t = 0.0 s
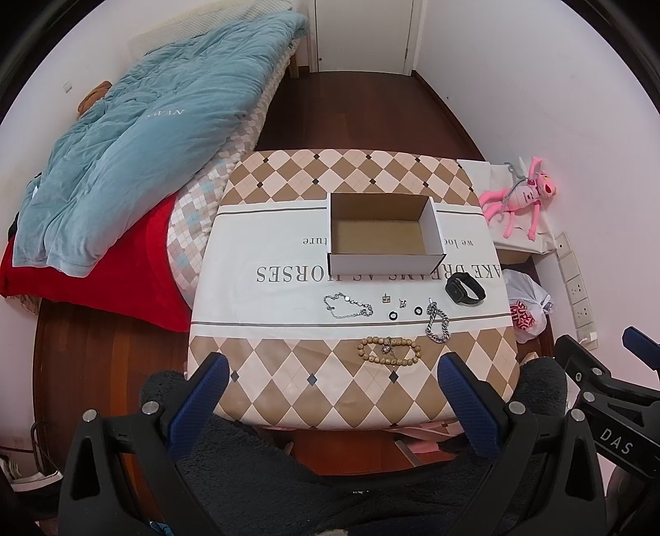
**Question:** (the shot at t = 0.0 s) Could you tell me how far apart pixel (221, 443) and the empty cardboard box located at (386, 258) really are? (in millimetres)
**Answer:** 360mm.

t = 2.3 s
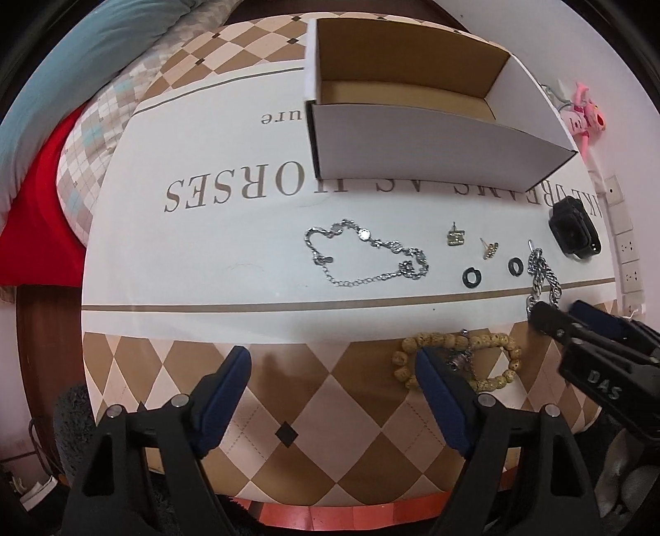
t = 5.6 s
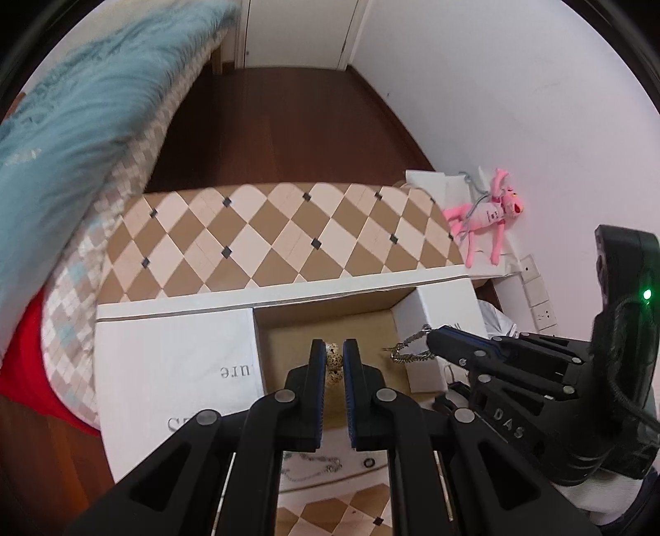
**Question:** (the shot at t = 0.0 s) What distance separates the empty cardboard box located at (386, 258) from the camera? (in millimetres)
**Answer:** 365mm.

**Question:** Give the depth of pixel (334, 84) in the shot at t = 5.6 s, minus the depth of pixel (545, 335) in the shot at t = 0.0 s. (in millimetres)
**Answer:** 716mm.

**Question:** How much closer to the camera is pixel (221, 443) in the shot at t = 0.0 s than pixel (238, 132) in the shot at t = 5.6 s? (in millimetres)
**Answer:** 765mm.

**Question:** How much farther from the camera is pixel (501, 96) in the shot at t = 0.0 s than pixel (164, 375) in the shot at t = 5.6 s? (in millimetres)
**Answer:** 540mm.

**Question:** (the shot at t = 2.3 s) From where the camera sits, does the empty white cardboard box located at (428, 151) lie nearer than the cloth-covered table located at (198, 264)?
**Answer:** Yes.

